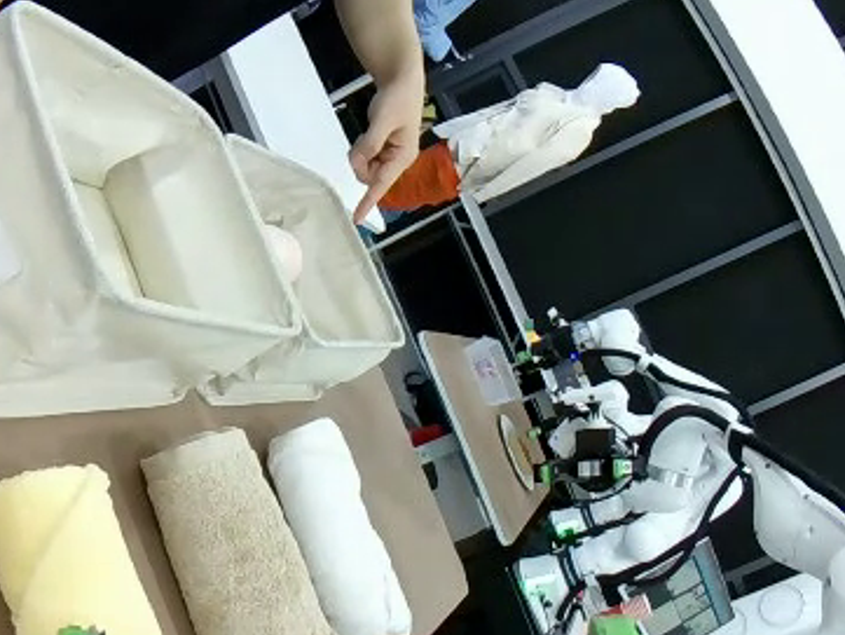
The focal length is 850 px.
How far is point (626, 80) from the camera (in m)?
3.143
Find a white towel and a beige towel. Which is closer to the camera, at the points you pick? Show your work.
White towel: pixel (310, 462), depth ≈ 77.9 cm
Beige towel: pixel (263, 629), depth ≈ 55.9 cm
Compare the depths: 55.9 < 77.9
Closer to the camera: beige towel
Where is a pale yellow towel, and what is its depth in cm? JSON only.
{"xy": [62, 558], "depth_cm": 41.8}
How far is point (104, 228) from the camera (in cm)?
69.2
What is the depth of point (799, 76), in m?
3.429
